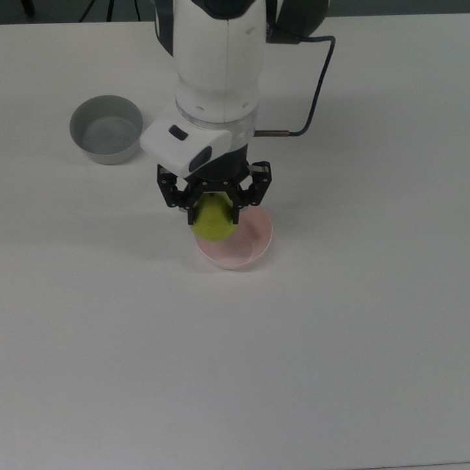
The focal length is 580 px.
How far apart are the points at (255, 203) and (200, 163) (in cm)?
16.8
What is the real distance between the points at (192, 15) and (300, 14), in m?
0.14
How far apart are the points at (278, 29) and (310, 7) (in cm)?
3.8
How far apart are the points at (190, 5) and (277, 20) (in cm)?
13.0
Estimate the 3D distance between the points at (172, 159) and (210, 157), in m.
0.04
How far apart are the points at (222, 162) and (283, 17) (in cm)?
16.2
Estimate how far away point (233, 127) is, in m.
0.58
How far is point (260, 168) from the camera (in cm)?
71.1
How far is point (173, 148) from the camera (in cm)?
58.1
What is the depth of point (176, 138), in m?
0.58
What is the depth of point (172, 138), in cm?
58.6
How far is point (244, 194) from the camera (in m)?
0.75
